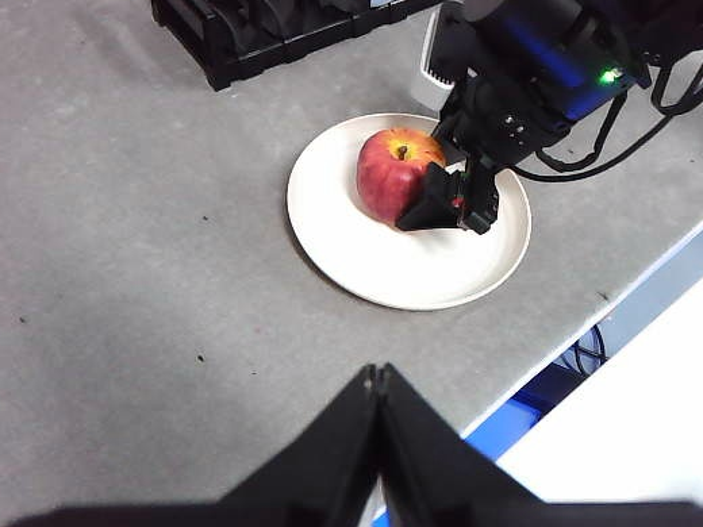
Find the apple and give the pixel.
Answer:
[388, 169]

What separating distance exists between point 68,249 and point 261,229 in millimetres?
142

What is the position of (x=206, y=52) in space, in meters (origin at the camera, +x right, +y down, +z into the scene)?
(-0.130, -0.190, 0.557)

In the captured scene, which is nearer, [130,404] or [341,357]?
[130,404]

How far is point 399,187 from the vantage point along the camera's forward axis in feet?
1.54

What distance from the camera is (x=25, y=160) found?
50.8 centimetres

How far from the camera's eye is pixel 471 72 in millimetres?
427

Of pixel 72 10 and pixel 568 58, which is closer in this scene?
pixel 568 58

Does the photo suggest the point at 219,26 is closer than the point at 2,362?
No

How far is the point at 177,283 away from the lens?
0.46 m

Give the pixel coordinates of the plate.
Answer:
(395,274)

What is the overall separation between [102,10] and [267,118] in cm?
21.2

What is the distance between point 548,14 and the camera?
13.74 inches

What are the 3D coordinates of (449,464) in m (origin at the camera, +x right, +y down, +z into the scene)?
(0.014, 0.029, 0.087)

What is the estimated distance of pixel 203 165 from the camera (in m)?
0.53

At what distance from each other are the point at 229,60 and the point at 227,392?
310 mm

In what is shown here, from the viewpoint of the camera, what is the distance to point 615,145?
59.1 centimetres

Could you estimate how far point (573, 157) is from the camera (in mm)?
577

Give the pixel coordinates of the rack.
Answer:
(234, 16)

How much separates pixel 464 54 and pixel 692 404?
317mm
